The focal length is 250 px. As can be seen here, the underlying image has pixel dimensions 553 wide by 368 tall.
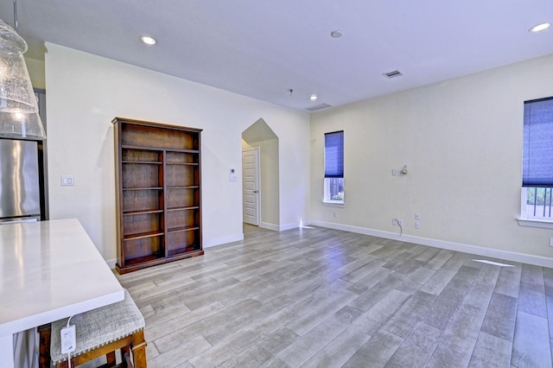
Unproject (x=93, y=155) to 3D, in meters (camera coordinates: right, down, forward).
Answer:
(-2.47, -0.38, 3.40)

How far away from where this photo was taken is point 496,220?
3836mm

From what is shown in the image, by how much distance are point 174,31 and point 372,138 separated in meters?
4.04

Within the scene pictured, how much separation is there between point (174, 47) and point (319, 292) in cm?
340

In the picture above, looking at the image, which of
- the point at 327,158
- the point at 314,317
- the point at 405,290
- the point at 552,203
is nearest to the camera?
the point at 314,317

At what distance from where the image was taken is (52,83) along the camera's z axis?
3.10 meters

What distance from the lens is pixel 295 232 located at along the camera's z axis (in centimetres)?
562

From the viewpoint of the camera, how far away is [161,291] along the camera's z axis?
2803mm

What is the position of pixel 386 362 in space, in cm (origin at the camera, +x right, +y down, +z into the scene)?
(77, 124, 175)

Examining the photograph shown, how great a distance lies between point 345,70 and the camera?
3.82 meters

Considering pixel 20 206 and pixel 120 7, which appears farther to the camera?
pixel 20 206

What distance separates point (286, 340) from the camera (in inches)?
77.7

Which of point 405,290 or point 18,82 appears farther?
point 405,290

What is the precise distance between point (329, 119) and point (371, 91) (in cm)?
135

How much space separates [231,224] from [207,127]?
186 centimetres

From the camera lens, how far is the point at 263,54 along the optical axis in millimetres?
3324

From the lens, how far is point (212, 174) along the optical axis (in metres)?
4.58

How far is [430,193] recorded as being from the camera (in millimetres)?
4480

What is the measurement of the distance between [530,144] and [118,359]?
17.6 feet

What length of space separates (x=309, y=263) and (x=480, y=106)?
359 cm

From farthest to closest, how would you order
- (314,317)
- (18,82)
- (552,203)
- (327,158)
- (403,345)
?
(327,158) > (552,203) > (314,317) > (403,345) > (18,82)

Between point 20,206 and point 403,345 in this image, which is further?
point 20,206

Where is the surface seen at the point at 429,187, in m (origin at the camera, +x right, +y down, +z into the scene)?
(2.72, 0.05, 4.49)
